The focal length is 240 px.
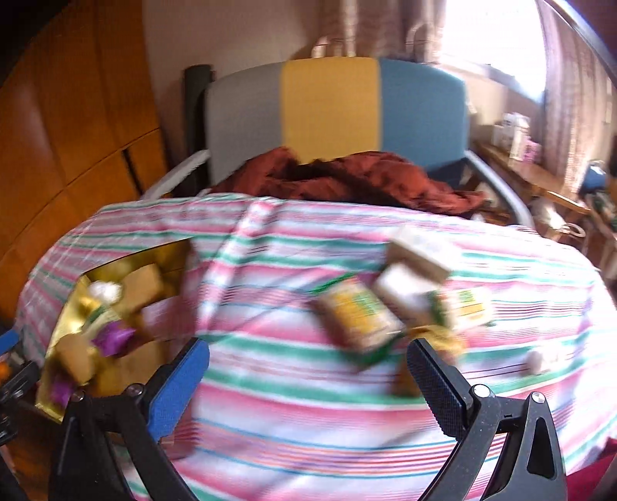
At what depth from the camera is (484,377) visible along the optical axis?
0.627 feet

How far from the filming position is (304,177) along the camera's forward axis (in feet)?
1.834

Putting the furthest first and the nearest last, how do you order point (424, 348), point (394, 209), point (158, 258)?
1. point (394, 209)
2. point (158, 258)
3. point (424, 348)

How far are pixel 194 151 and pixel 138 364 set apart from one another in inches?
44.87

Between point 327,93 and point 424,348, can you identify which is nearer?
point 424,348

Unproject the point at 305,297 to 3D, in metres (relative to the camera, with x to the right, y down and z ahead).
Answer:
(-0.003, 0.034, 0.290)

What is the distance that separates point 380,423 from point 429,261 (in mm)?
192

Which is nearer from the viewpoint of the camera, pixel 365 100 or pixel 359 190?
pixel 359 190

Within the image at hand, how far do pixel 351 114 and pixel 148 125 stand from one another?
1.158 metres

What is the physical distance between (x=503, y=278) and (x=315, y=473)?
1.228ft

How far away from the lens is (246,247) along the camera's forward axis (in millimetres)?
373

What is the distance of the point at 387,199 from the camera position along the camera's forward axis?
0.468 m

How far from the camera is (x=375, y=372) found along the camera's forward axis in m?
0.218

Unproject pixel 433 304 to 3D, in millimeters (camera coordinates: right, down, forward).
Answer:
(141, 38, 238)

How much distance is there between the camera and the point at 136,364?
0.188m

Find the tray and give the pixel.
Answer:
(69, 308)

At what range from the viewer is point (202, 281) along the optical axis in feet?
1.011

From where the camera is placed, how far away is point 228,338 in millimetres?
252
